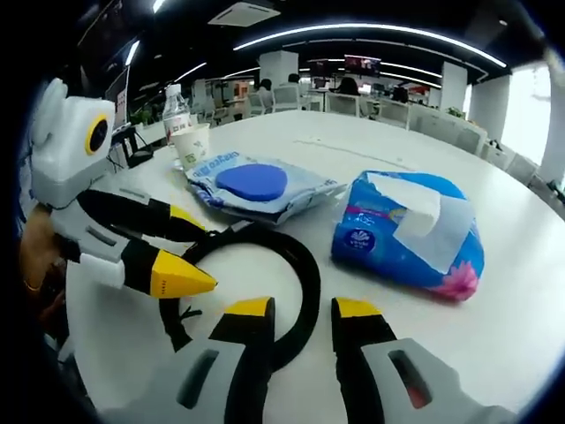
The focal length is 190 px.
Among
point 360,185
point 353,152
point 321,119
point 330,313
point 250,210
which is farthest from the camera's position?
point 321,119

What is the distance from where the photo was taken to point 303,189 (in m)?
0.232

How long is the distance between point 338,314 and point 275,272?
0.076 meters

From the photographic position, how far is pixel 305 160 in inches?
13.92

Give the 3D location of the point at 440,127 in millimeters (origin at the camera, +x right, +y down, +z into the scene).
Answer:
(761, -466, 686)

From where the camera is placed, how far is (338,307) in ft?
0.318

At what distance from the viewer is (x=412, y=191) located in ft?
0.429

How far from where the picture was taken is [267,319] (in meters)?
0.087

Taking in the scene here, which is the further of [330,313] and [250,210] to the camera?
[250,210]

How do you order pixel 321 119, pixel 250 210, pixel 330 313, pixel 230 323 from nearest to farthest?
pixel 230 323 → pixel 330 313 → pixel 250 210 → pixel 321 119

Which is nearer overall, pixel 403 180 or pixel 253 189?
pixel 403 180

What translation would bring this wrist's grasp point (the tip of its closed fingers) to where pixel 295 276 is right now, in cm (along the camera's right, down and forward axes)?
(-1.3, -0.4, 2.3)

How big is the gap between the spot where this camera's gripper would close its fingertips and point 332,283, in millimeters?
24

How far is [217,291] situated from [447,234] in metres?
0.190

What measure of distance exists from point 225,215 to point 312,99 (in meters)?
3.178

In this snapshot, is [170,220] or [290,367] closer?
[290,367]

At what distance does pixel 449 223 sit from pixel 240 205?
0.203 metres

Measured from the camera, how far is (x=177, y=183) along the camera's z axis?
0.991 ft

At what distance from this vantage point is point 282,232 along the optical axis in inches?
7.62

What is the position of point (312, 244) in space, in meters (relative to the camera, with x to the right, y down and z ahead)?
(0.016, 0.028, 0.180)

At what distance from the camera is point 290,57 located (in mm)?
3427

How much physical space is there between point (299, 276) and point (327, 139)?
0.438 meters

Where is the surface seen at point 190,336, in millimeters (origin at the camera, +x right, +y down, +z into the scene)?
(-79, 90, 100)

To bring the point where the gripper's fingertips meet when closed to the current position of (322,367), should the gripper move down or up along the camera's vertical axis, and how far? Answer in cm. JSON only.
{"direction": "down", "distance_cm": 4.2}

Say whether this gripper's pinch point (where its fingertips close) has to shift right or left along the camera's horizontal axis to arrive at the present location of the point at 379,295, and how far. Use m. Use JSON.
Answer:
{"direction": "right", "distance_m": 0.055}

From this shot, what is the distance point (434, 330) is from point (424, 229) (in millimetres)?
85

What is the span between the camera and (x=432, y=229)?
0.116 metres
